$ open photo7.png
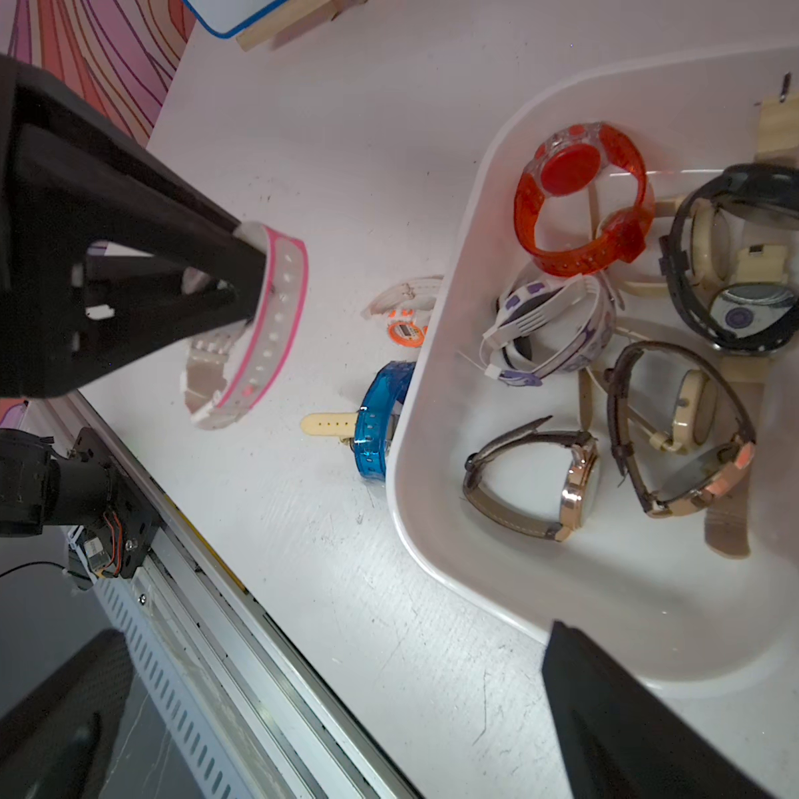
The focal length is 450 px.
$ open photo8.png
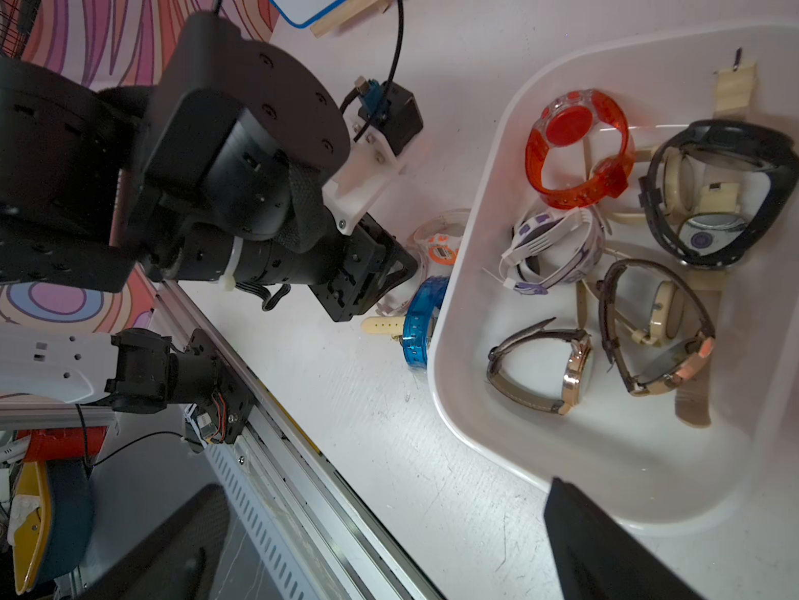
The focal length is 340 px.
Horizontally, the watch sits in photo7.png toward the right.
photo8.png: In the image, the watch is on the right.
